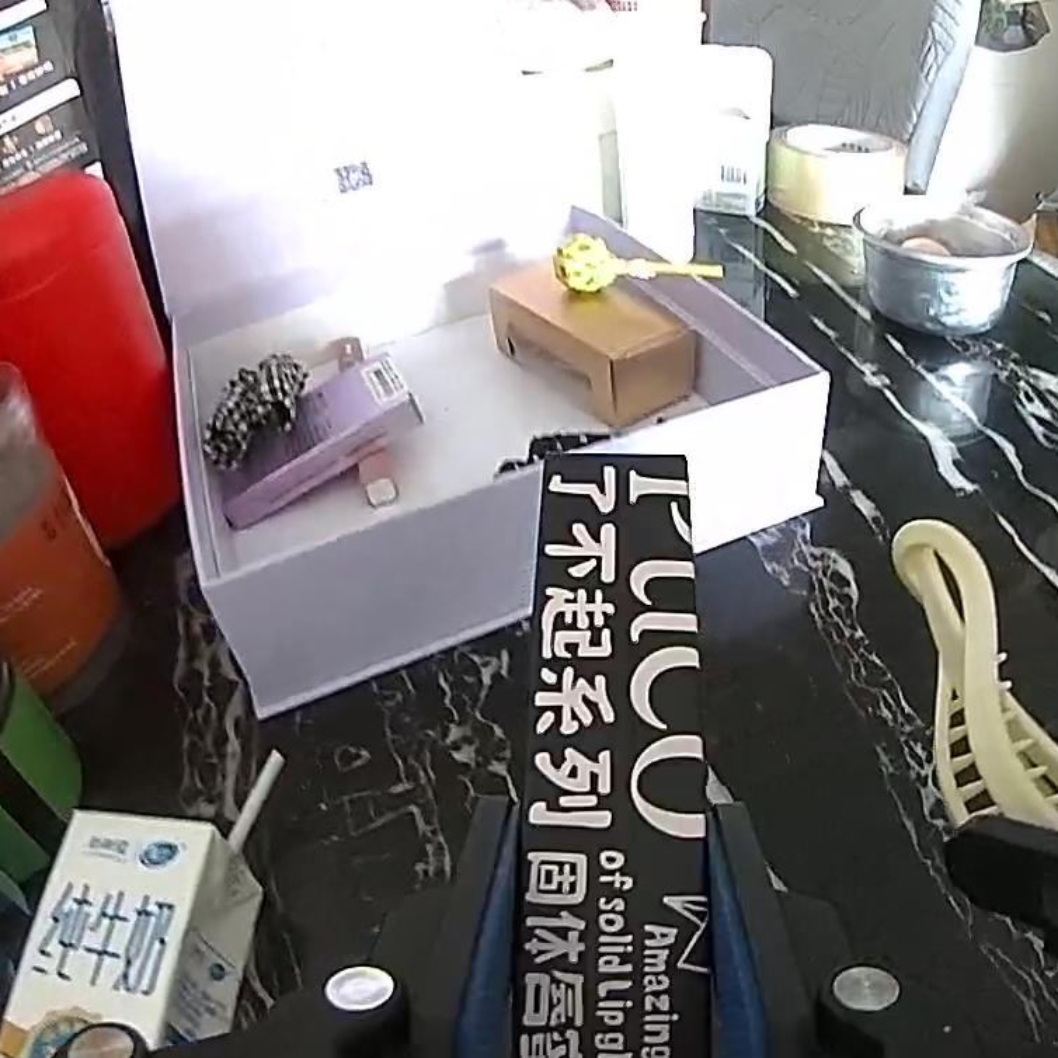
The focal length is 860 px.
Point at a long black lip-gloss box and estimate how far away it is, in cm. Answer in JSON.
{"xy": [615, 776], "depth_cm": 11.5}
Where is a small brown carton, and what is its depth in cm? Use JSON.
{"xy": [594, 341], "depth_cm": 34.5}
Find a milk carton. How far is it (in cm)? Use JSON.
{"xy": [131, 945], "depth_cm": 17.3}
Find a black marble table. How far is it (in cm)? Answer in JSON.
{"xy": [1029, 439], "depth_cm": 35.5}
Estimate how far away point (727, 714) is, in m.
0.260
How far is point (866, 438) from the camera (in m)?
0.358
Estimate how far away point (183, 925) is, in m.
0.178
